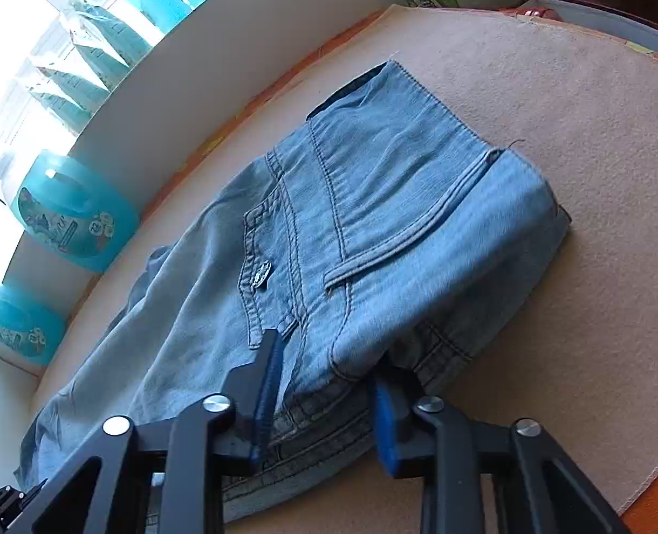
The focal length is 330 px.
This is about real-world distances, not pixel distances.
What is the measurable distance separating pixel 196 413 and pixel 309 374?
4.3 cm

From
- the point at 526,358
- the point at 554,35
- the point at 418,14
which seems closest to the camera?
the point at 526,358

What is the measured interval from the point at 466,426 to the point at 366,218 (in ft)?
0.29

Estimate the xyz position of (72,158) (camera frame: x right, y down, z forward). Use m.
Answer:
(-0.410, -0.174, 0.403)

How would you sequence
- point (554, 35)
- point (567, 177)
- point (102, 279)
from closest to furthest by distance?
point (567, 177) < point (554, 35) < point (102, 279)

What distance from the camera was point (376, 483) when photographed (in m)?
0.11

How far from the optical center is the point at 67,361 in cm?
40.0

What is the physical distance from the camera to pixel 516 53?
195 millimetres

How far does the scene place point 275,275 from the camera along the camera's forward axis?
16.0cm

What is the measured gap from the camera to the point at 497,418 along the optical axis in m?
0.10

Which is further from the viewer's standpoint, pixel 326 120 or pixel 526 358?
pixel 326 120

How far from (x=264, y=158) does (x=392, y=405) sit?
182 mm

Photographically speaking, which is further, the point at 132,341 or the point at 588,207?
the point at 132,341

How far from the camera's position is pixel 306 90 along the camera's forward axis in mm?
364

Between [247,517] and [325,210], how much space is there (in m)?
0.15

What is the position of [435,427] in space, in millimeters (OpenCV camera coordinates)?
(25, 37, 69)

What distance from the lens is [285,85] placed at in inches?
16.97

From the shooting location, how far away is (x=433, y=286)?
0.09 m

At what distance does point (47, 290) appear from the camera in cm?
49.4

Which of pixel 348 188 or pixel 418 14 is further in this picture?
pixel 418 14

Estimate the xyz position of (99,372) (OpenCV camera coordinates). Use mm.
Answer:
(-196, 92, 230)

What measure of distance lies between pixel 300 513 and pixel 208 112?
0.52 metres
